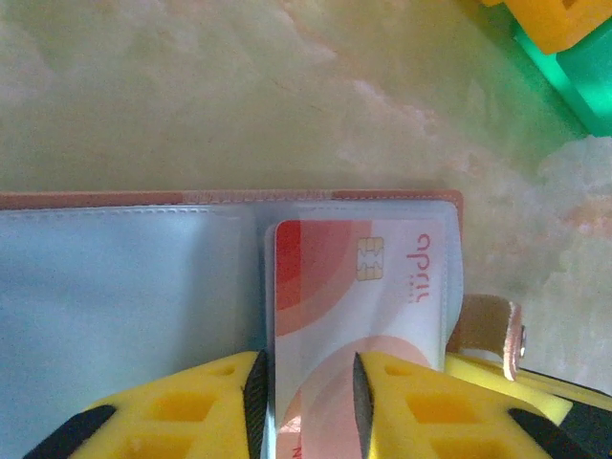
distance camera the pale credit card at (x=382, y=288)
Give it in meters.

0.102

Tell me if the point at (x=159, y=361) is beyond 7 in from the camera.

Nope.

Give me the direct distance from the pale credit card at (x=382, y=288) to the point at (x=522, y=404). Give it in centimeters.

4.4

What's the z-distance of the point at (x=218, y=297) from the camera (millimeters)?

83

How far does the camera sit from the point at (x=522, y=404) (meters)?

0.063

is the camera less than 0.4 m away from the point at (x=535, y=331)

Yep.

